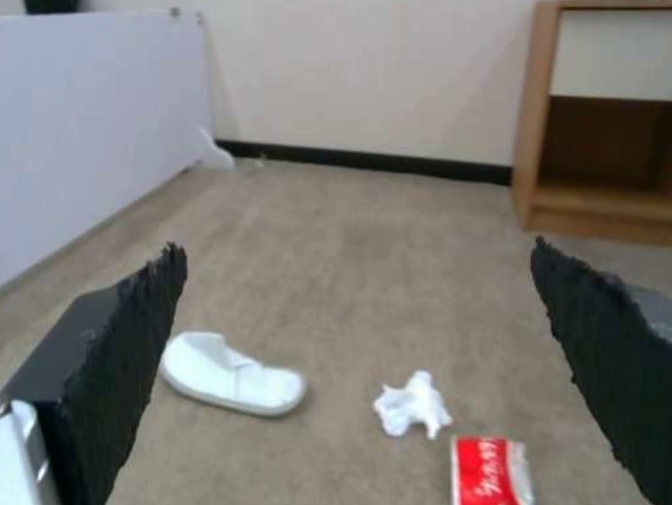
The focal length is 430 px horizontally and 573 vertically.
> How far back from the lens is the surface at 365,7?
1369 millimeters
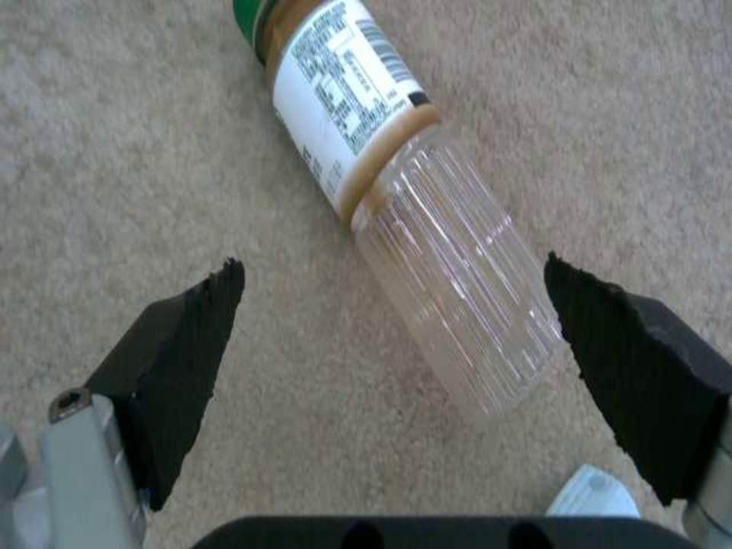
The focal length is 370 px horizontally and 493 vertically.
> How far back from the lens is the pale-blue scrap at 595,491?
148 millimeters
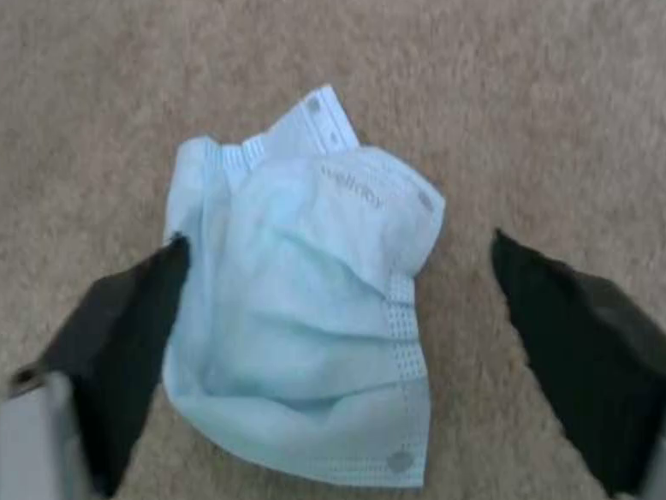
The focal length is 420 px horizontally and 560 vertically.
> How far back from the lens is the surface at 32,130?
214 millimeters
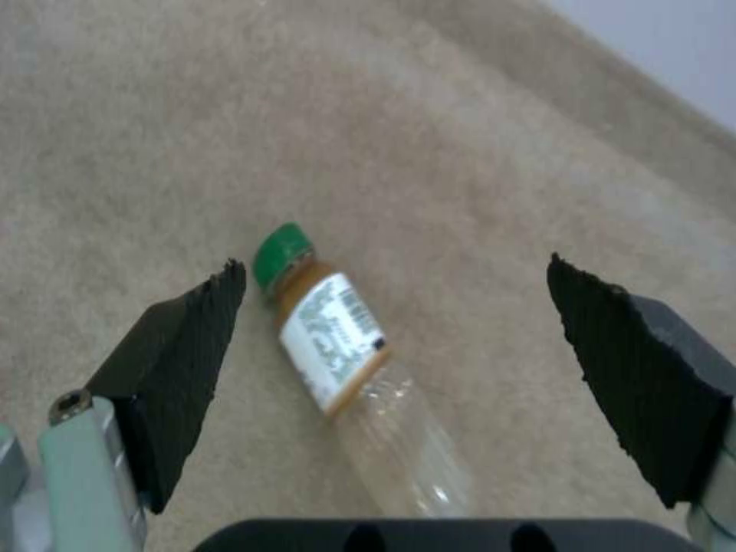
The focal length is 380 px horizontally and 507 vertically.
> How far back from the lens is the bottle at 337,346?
218 millimeters
